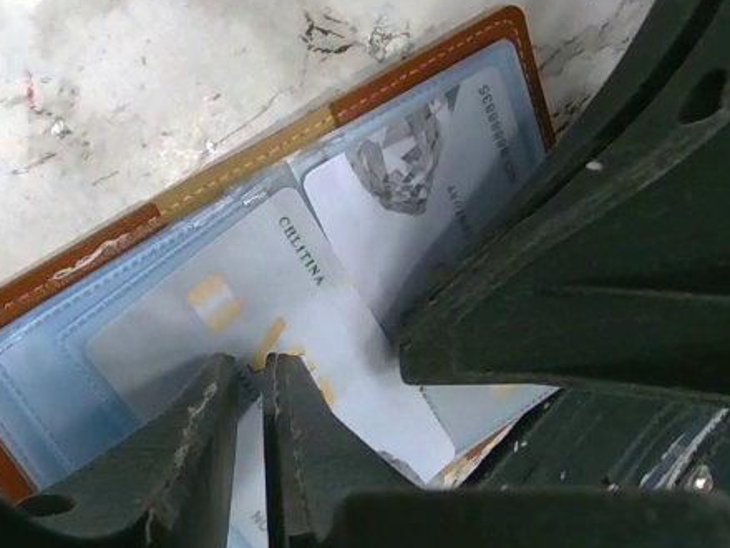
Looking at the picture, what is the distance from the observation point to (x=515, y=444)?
21.8 centimetres

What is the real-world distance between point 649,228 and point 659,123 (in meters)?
0.021

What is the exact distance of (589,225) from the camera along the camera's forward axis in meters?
0.138

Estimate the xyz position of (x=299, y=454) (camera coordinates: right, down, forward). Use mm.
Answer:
(-9, 23, 91)

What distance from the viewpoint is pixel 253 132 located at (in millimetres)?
151

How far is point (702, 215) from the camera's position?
13.7 cm

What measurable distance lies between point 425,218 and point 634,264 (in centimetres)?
4.8

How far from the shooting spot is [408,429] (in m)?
0.182

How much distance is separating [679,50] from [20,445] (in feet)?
0.460

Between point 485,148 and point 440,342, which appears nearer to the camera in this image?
point 440,342

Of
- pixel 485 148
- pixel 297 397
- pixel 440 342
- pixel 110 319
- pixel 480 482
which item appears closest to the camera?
pixel 297 397

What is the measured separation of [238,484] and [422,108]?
0.094 meters

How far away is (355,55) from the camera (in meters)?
0.161

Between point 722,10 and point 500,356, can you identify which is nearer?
point 722,10

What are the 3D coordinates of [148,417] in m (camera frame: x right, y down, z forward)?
(-0.044, 0.029, 0.141)

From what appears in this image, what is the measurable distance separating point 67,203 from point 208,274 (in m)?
0.031

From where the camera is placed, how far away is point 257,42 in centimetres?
14.8

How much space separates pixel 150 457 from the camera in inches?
3.43

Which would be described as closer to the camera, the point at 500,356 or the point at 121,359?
the point at 121,359

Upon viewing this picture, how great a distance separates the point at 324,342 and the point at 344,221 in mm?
27

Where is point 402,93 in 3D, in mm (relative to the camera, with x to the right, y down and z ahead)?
(8, -41, 166)

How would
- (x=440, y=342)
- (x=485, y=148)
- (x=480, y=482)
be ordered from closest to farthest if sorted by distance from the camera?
1. (x=440, y=342)
2. (x=485, y=148)
3. (x=480, y=482)

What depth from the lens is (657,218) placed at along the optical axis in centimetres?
13.8
